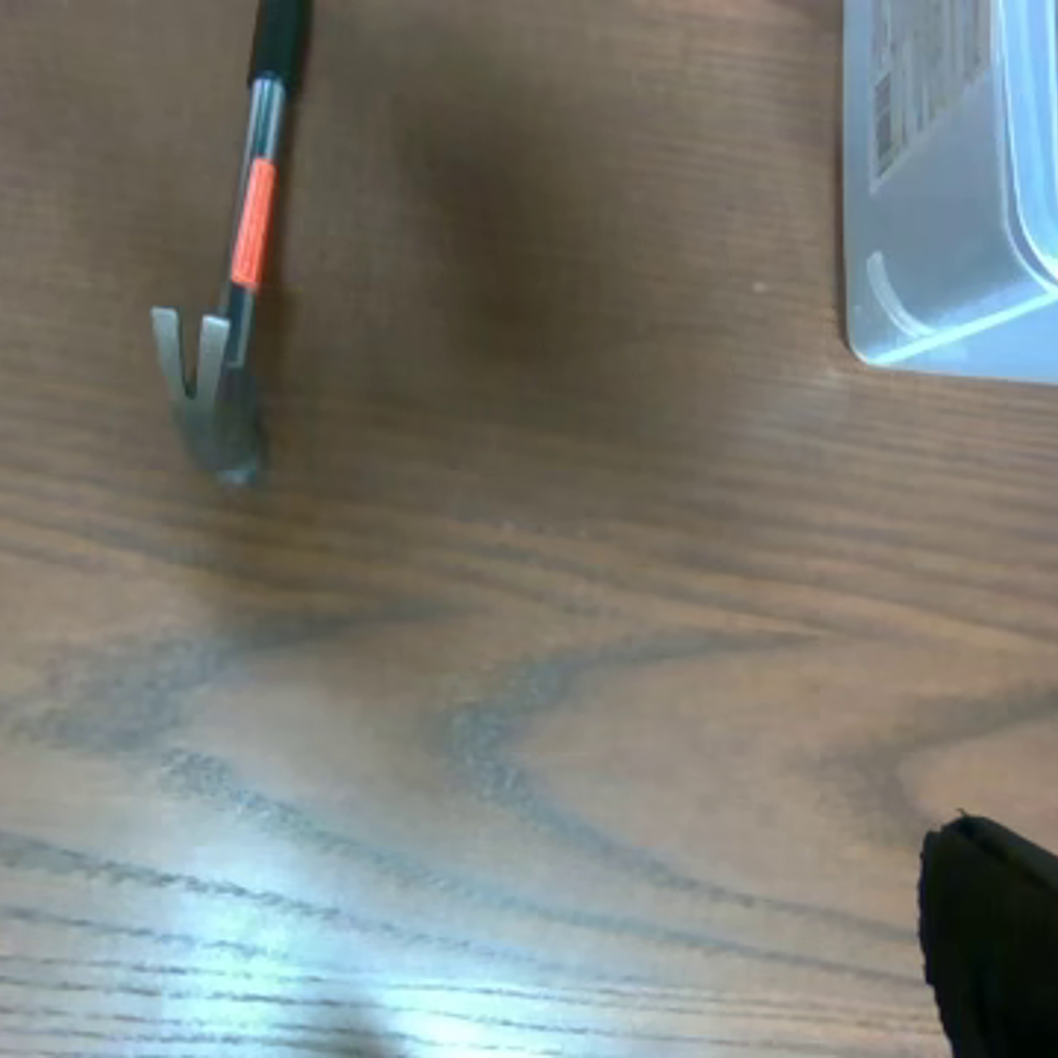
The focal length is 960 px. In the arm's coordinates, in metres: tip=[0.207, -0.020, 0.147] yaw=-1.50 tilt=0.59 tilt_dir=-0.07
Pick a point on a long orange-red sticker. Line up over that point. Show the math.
Long orange-red sticker: pixel (257, 210)
Spot straight below the gripper: (389, 733)
Gap right in the picture ≈ -0.037 m
Gap up in the picture ≈ 0.131 m
Picture right, in the arm's axes = (cos(yaw), sin(yaw)) = (cos(-1.50), sin(-1.50)) = (0.071, -0.997)
Picture up, in the arm's axes = (-sin(yaw), cos(yaw)) = (0.997, 0.071)
Move = gap right × picture right + gap up × picture up = -0.037 × (0.071, -0.997) + 0.131 × (0.997, 0.071) = (0.128, 0.046) m
New position = tip + move = (0.207, -0.020) + (0.128, 0.046) = (0.335, 0.026) m
Length of the move = √(0.128² + 0.046²) = 0.136 m
Lined up to begin with (within 0.02 m)? 0.136 ≥ 0.02, so no
